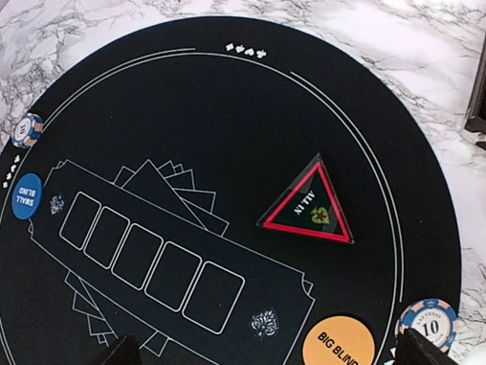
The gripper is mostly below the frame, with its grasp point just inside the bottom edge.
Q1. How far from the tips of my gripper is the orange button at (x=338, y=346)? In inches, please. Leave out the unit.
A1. 5.1

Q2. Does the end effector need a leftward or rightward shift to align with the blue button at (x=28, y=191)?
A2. left

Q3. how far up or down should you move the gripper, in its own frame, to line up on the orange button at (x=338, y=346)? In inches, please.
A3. 3.8 down

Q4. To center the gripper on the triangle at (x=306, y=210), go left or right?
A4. right

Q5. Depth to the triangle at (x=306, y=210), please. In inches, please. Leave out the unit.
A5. 9.1

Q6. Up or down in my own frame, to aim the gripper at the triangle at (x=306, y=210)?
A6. down

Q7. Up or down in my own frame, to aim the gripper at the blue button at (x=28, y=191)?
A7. down

